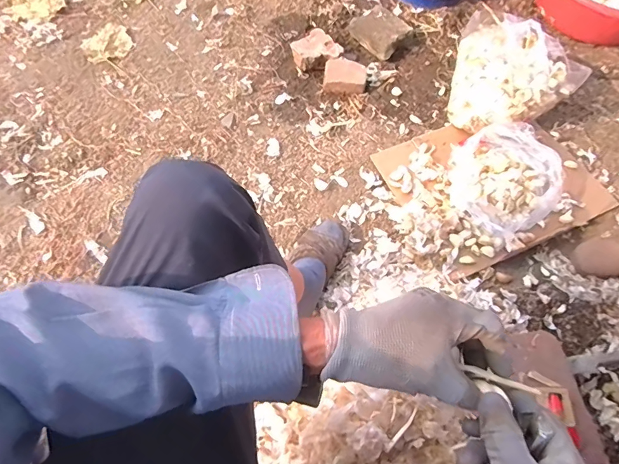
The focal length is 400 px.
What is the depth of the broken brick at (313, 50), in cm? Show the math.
Opposite edges: (296, 67), (342, 46)
Real size ≈ 14.8 cm
Apparent size = √((342 - 296)² + (67 - 46)²) = 51 px
Depth = focal length × real size / apparent size = 400 × 14.8 / 51 = 116.1 cm
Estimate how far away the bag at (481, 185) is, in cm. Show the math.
Opposite edges: (506, 123), (506, 240)
Real size ≈ 27.9 cm
Apparent size = 240 - 123 = 117 px
Depth = focal length × real size / apparent size = 400 × 27.9 / 117 = 95.4 cm
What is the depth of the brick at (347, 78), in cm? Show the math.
Opposite edges: (323, 75), (367, 75)
Real size ≈ 12.4 cm
Apparent size = 367 - 323 = 44 px
Depth = focal length × real size / apparent size = 400 × 12.4 / 44 = 112.7 cm
